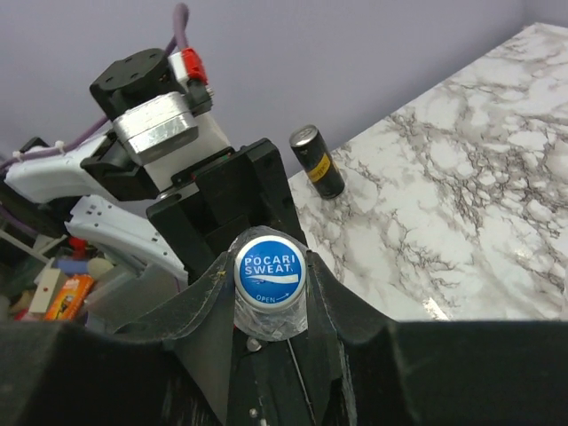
### In a depth image where larger numbers mean farther from the camera, which would have the smaller value, the black can located at <308, 145> or the blue cap located at <269, 264>?
The blue cap.

### Would a depth camera at this viewpoint give the black can located at <308, 145> a lesser depth reading than the blue cap located at <269, 264>?
No.

### In a top-to-bottom list of what's in the photo, would the black can located at <308, 145> be placed after the blue cap located at <269, 264>?
No.

